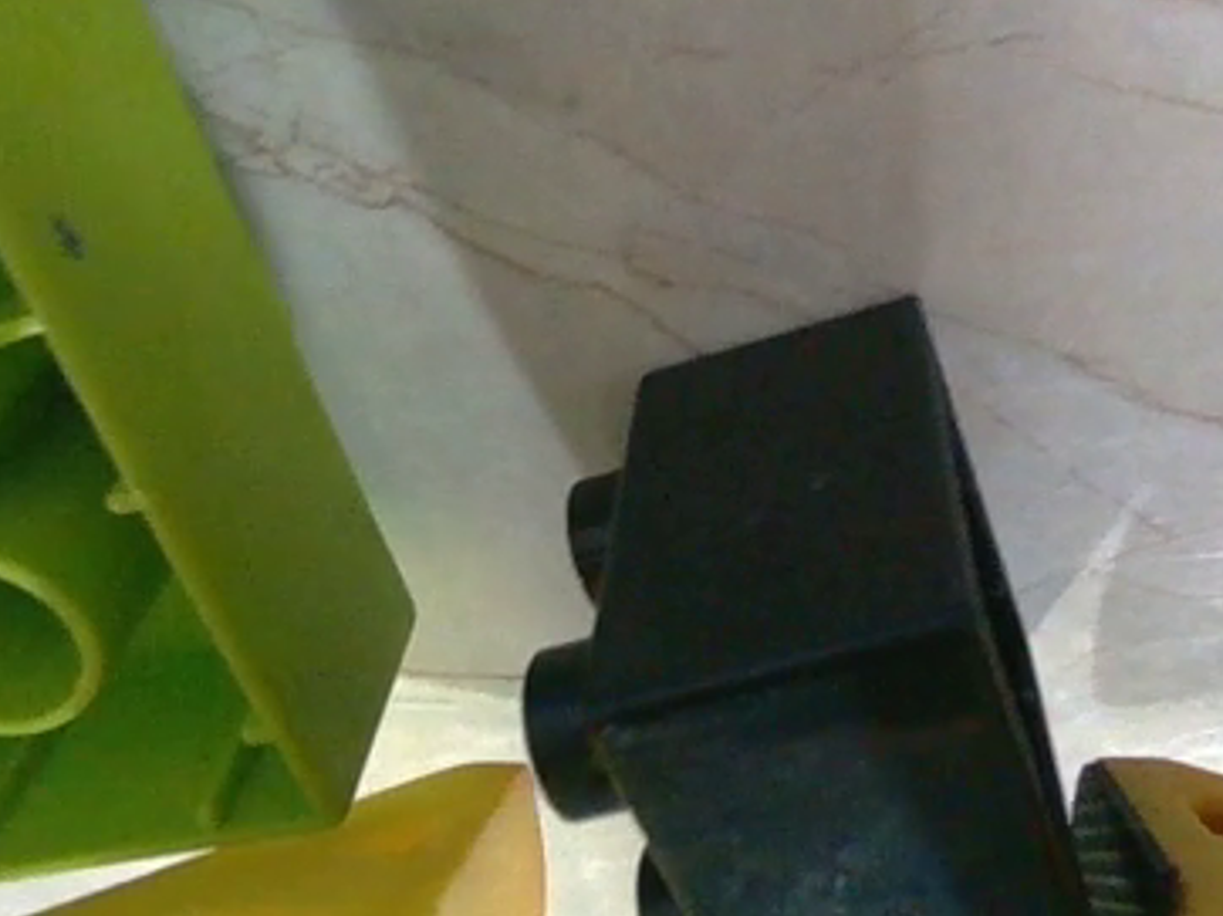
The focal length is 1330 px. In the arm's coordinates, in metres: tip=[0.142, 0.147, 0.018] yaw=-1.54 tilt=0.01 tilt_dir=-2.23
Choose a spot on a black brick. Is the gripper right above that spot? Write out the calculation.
Black brick: at (805, 701)
Spot straight below the gripper: (809, 833)
Offset right in the picture ≈ -0.001 m
Offset up in the picture ≈ 0.029 m
Picture right, in the arm's axes = (cos(yaw), sin(yaw)) = (cos(-1.54), sin(-1.54)) = (0.031, -1.000)
Picture up, in the arm's axes = (-sin(yaw), cos(yaw)) = (1.000, 0.031)
Move = offset right · picture right + offset up · picture up = -0.001 · (0.031, -1.000) + 0.029 · (1.000, 0.031) = (0.029, 0.002) m
New position = tip + move = (0.142, 0.147) + (0.029, 0.002) = (0.171, 0.149) m
Distance to move = √(0.029² + 0.002²) = 0.029 m
Lined up (within 0.02 m)? 0.029 ≥ 0.02, so no
